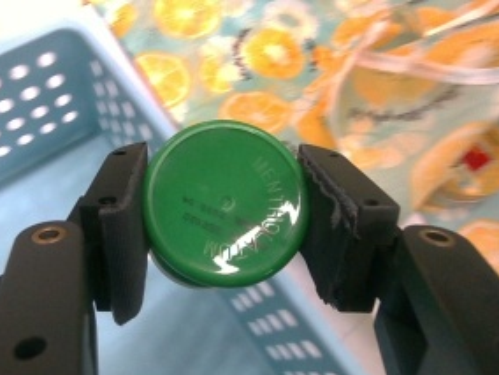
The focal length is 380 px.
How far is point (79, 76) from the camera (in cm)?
21.1
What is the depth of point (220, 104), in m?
0.269
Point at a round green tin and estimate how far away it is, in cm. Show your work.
Pixel: (224, 205)
Endpoints: (225, 120), (225, 286)
Span in pixels = 286 - 120 = 166 px
Actual span: about 3.6 cm
Distance from the camera = focal length * actual span / span in pixels = 380 * 3.6 / 166 = 8.2 cm
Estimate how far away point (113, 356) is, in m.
0.207
